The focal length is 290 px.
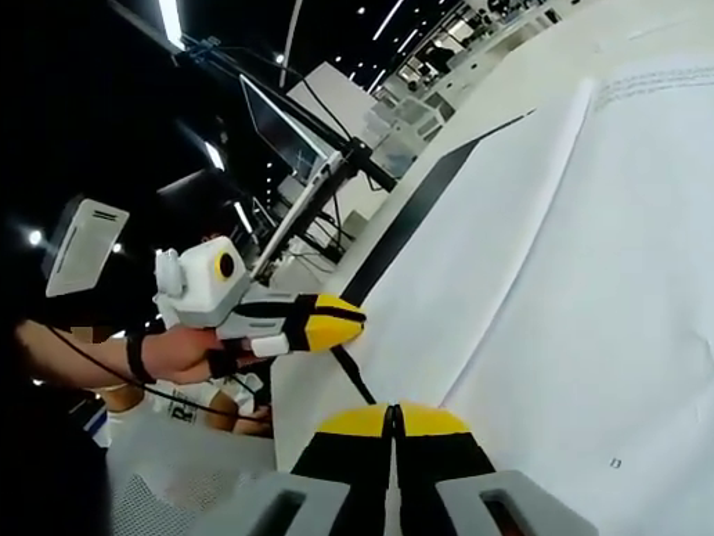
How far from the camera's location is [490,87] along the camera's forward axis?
0.517 m

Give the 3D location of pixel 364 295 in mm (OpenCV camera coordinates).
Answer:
(8, 29, 310)

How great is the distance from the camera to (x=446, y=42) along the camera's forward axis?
3930 millimetres

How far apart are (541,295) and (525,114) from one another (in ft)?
0.882

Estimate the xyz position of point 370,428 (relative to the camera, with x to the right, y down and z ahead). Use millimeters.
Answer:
(3, 51, 84)

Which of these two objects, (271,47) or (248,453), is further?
(271,47)

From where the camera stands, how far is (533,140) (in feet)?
0.639

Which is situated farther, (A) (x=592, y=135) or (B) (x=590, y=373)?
(A) (x=592, y=135)

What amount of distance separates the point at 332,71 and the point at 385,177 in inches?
184.37

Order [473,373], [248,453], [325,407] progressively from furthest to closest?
[248,453] > [325,407] > [473,373]

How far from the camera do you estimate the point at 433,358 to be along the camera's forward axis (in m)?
0.139

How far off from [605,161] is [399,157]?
4.094m

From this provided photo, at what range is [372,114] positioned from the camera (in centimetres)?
348.1

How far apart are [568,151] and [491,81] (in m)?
0.613

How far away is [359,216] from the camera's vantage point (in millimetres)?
1905

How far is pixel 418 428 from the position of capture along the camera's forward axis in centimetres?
8.3

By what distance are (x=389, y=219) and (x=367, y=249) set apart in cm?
6.1

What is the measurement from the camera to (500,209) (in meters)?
0.176

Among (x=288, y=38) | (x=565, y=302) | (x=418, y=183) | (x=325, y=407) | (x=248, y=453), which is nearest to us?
(x=565, y=302)

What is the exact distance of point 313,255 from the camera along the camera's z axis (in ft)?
5.758

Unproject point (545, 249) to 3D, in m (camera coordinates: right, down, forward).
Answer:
(0.086, -0.009, 0.114)

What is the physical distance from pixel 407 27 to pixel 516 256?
6.080 m
